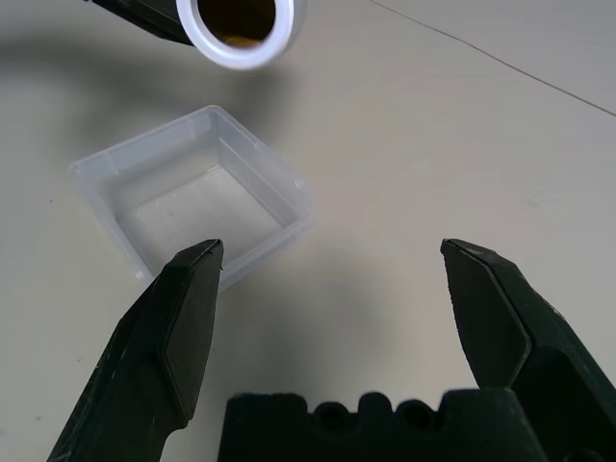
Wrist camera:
Ranking the spot at pixel (486, 72) and the spot at pixel (286, 250) by depth, the farther comes out as the spot at pixel (486, 72).
Relative to the camera, the spot at pixel (589, 254) sits at a depth of 242 mm.
Relative to the spot at pixel (443, 362), the box seen at (198, 198) is further back by 69 mm.
For the spot at pixel (283, 380) versus the spot at pixel (338, 297), closer to the camera is the spot at pixel (283, 380).
